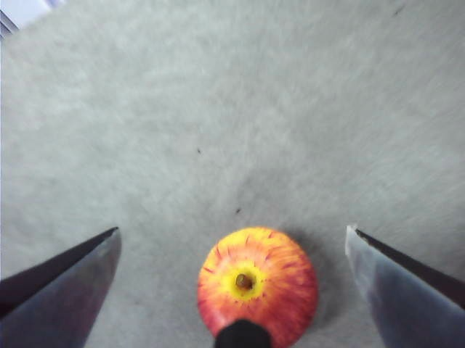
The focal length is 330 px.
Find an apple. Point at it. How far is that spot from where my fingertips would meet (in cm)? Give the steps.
Where the fingertips would meet: at (238, 236), depth ≈ 13.4 cm
Apple: at (257, 278), depth ≈ 17.7 cm
Ahead = object depth − fingertip depth = 17.7 − 13.4 = 4.3 cm
Right of the fingertips ≈ 1.1 cm
Down from the fingertips ≈ 3.1 cm
Straight-line distance = √(ahead² + right² + down²) = √(4.3² + 1.1² + 3.1²) = 5.4 cm
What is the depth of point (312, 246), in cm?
24.0
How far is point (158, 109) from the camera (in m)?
0.333
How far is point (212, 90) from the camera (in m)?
0.327
